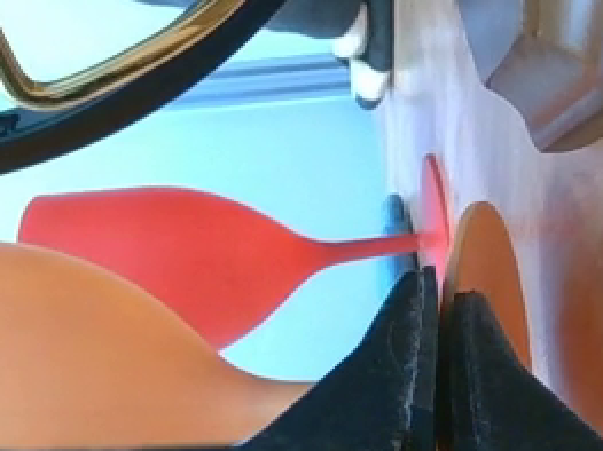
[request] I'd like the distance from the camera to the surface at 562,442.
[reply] 81 mm
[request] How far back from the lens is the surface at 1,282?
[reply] 192 mm
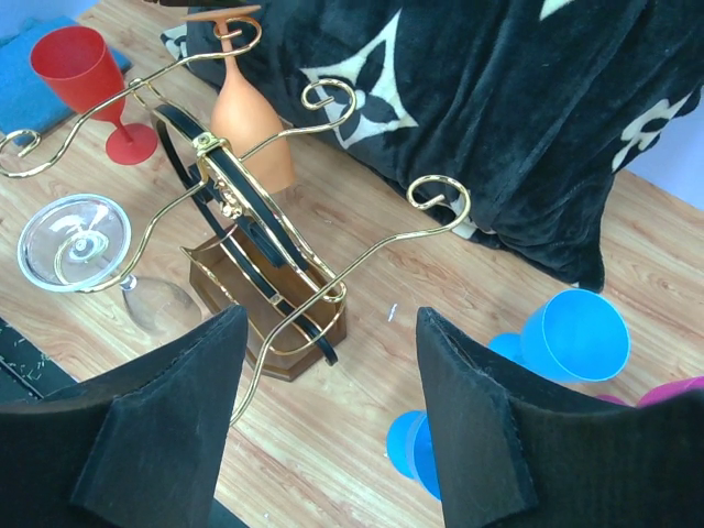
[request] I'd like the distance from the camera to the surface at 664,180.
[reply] 641 mm
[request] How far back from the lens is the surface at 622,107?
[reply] 398 mm
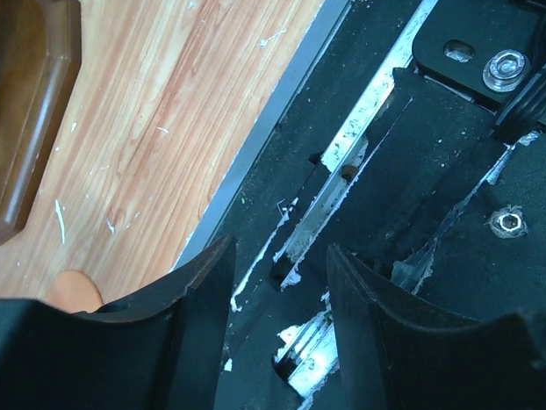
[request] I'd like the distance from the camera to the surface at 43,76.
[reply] 245 mm
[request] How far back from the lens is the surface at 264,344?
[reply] 169 mm
